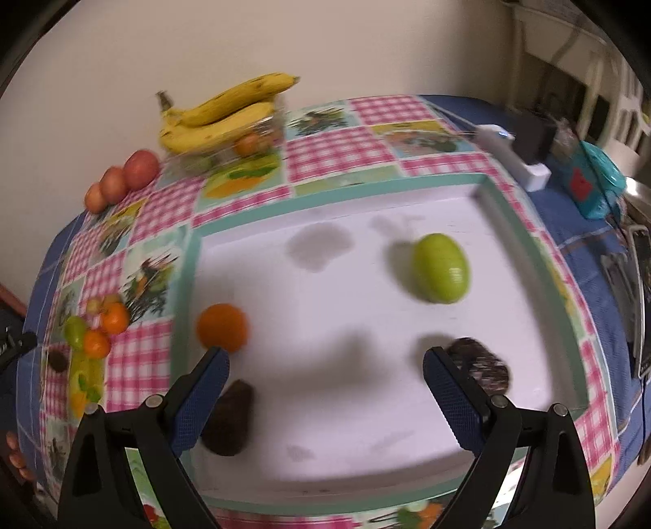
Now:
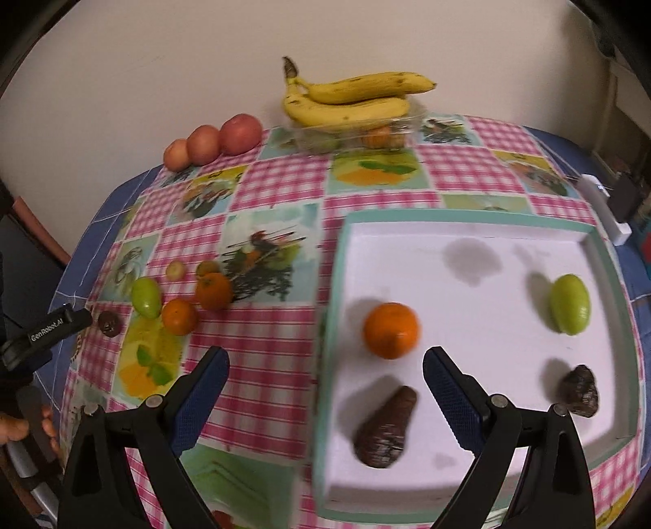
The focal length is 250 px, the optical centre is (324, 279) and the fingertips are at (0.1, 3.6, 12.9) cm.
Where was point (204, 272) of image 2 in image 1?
[109, 303]
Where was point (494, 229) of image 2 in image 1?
[347, 206]
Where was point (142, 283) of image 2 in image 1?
[72, 321]
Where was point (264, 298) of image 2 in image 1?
[149, 316]
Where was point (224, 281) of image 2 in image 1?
[121, 308]
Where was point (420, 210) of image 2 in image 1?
[265, 208]
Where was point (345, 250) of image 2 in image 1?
[195, 264]
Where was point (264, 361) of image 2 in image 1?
[151, 370]
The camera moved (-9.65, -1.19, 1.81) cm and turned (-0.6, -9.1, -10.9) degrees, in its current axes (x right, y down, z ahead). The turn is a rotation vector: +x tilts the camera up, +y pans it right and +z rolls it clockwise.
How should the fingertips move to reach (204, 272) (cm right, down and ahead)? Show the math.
Same point in image 1: (109, 303)
Lens distortion: too large to triangulate
Depth ≈ 22.4 cm
Right of the camera ≈ -11.7 cm
Down from the camera ≈ -0.7 cm
Offset = (right, down, depth) - fingertips = (-11.7, -0.7, 22.4) - (0.1, 3.6, 12.9) = (-11.8, -4.3, 9.5) cm
If I closed now, would that point be between the fingertips? no
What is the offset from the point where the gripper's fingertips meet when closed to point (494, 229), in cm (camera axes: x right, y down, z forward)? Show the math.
Same point in image 1: (347, 206)
Lens distortion: too large to triangulate
Depth ≈ 19.2 cm
Right of the camera ≈ 16.0 cm
Down from the camera ≈ -4.7 cm
Offset = (right, down, depth) - fingertips = (16.0, -4.7, 19.2) - (0.1, 3.6, 12.9) = (15.9, -8.3, 6.3) cm
If I closed now, would that point be between the fingertips? no
